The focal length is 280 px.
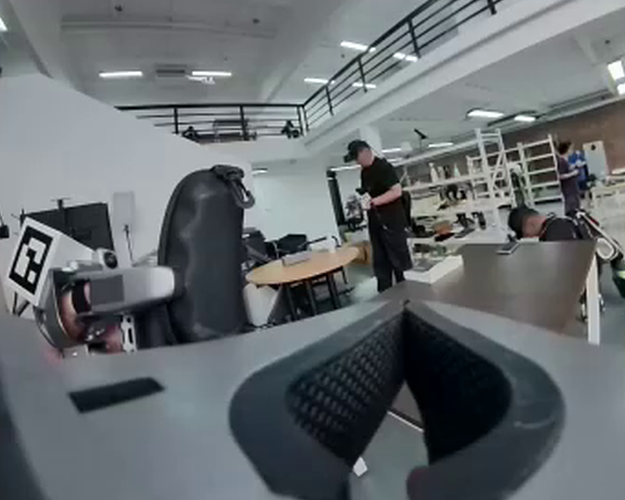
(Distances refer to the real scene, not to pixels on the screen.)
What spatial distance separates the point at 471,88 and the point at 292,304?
3.907 m

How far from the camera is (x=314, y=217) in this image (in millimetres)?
6983

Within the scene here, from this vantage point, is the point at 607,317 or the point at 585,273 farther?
the point at 607,317

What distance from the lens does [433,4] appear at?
2535mm

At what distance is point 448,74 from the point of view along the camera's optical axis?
8.189ft

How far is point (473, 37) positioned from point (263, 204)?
570.1 cm

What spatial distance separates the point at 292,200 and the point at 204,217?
6.759m

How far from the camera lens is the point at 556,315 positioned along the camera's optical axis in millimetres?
618

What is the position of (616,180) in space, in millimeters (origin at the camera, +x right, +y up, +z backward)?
(4599, 768, -2527)

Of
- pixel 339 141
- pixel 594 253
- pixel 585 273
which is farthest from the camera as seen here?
pixel 339 141

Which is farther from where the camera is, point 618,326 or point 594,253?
point 618,326

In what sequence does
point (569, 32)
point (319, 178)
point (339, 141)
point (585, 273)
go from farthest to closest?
1. point (319, 178)
2. point (339, 141)
3. point (569, 32)
4. point (585, 273)

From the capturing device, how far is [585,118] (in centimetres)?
361.4

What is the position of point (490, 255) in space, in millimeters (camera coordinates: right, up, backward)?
(905, -72, -1267)

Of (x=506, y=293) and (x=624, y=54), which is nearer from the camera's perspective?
(x=506, y=293)

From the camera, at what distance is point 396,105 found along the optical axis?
11.201 ft

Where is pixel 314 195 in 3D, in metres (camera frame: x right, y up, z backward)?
(0.015, 1.337, -6.918)

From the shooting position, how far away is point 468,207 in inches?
123.17

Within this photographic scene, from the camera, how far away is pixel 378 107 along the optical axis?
376.3 centimetres

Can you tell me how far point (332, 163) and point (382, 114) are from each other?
289.3 cm

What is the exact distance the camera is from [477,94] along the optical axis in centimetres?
345.6

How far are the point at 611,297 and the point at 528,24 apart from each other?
2.796 meters

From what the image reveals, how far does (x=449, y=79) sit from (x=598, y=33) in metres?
2.066
